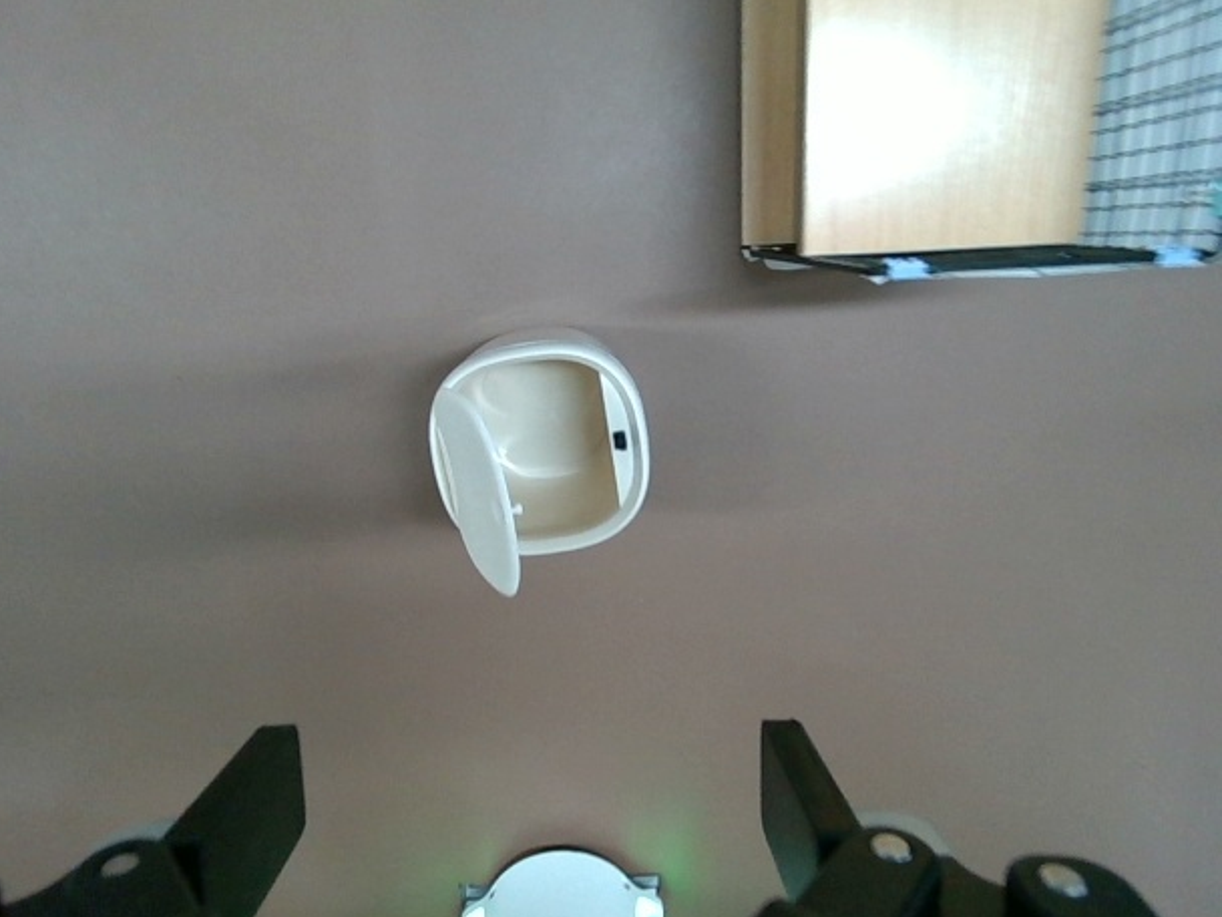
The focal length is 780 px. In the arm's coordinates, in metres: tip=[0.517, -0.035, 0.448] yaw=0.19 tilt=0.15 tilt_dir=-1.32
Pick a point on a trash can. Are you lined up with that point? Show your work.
Trash can: at (539, 457)
Spot straight below the gripper: (570, 364)
Offset right in the image ≈ -0.024 m
Offset up in the image ≈ -0.068 m
Image right, in the arm's axes = (cos(yaw), sin(yaw)) = (cos(0.19), sin(0.19)) = (0.982, 0.189)
Image up, in the arm's axes = (-sin(yaw), cos(yaw)) = (-0.189, 0.982)
Move = offset right * image right + offset up * image up = -0.024 * (0.982, 0.189) + (-0.068) * (-0.189, 0.982) = (-0.011, -0.071) m
New position = tip + move = (0.517, -0.035) + (-0.011, -0.071) = (0.506, -0.106) m
Distance to move = sqrt((-0.011)^2 + (-0.071)^2) = 0.072 m
Lined up (within 0.02 m)? 0.072 >= 0.02, so no
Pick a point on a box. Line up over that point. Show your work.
Box: at (931, 105)
Spot straight below the gripper: (570, 364)
Offset right in the image ≈ 0.200 m
Offset up in the image ≈ 0.153 m
Image right, in the arm's axes = (cos(yaw), sin(yaw)) = (cos(0.19), sin(0.19)) = (0.982, 0.189)
Image up, in the arm's axes = (-sin(yaw), cos(yaw)) = (-0.189, 0.982)
Move = offset right * image right + offset up * image up = 0.200 * (0.982, 0.189) + 0.153 * (-0.189, 0.982) = (0.167, 0.188) m
New position = tip + move = (0.517, -0.035) + (0.167, 0.188) = (0.684, 0.153) m
Distance to move = sqrt(0.167^2 + 0.188^2) = 0.251 m
Lined up already (within 0.02 m)? 0.251 >= 0.02, so no
